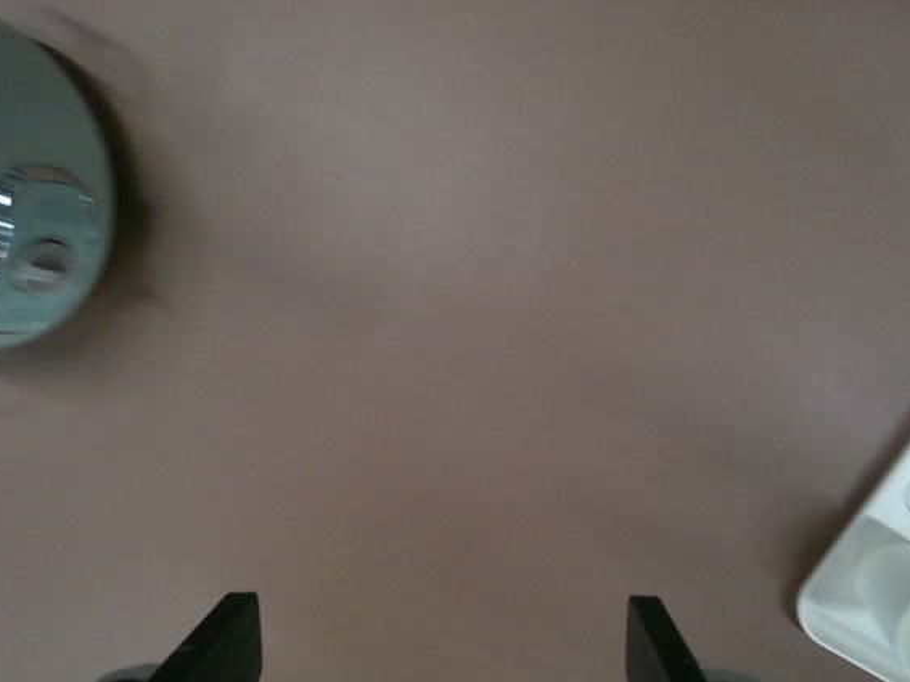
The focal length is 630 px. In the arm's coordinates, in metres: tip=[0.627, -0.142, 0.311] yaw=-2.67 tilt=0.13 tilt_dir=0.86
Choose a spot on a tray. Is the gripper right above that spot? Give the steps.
Tray: pixel (888, 513)
Where the gripper would land: (521, 416)
Gap right in the image ≈ 0.266 m
Gap up in the image ≈ -0.069 m
Image right, in the arm's axes = (cos(yaw), sin(yaw)) = (cos(-2.67), sin(-2.67)) = (-0.891, -0.454)
Image up, in the arm's axes = (-sin(yaw), cos(yaw)) = (0.454, -0.891)
Move = gap right · image right + gap up · image up = 0.266 · (-0.891, -0.454) + (-0.069) · (0.454, -0.891) = (-0.268, -0.059) m
New position = tip + move = (0.627, -0.142) + (-0.268, -0.059) = (0.359, -0.201) m
Distance to move = √((-0.268)² + (-0.059)²) = 0.274 m
Lined up (within 0.02 m)? 0.274 ≥ 0.02, so no
